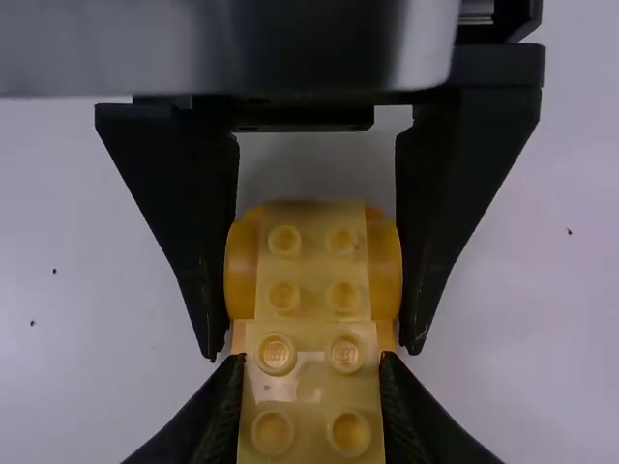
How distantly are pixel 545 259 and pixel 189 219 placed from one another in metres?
0.136

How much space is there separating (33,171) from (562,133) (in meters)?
0.242

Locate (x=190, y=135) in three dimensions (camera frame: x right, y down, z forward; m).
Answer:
(-0.028, -0.024, 0.089)

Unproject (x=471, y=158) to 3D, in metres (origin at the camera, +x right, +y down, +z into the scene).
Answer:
(0.037, -0.018, 0.088)

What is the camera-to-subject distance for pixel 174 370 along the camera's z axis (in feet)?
0.441

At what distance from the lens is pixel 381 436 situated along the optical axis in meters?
0.082

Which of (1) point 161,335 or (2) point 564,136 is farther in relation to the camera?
(2) point 564,136

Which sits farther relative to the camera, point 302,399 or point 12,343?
point 12,343

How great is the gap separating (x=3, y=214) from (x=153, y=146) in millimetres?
120

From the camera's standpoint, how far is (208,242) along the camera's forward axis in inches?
4.13

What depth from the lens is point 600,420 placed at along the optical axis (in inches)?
4.99

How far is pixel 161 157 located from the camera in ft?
0.292

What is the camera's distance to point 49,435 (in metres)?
0.126

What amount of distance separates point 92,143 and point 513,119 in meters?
0.173

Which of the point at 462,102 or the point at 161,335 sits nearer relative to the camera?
the point at 462,102

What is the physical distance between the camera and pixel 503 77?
80 mm

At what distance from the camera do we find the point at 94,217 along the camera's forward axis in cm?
15.9

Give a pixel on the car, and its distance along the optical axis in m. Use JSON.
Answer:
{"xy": [312, 261], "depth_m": 0.106}
